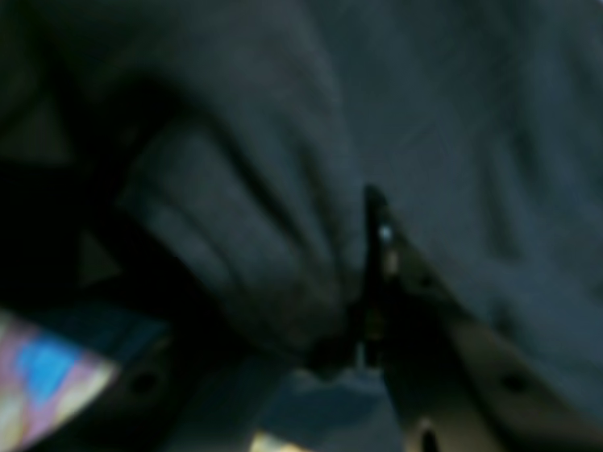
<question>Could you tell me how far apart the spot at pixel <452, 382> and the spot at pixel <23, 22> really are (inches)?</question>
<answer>4.3 in</answer>
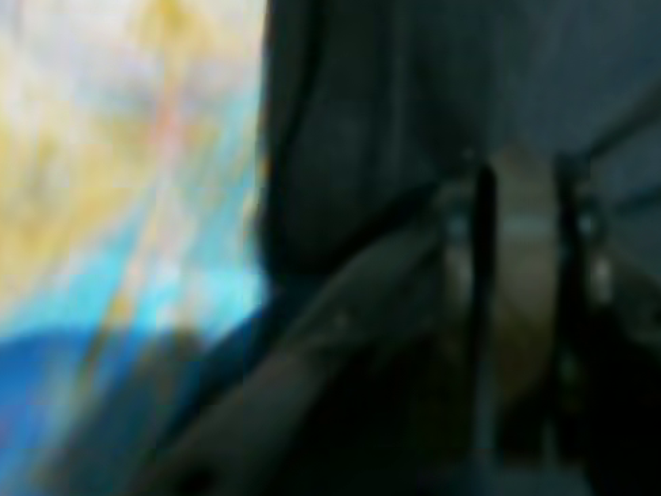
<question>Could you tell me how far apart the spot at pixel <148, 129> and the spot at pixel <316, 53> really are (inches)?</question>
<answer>1.6 in</answer>
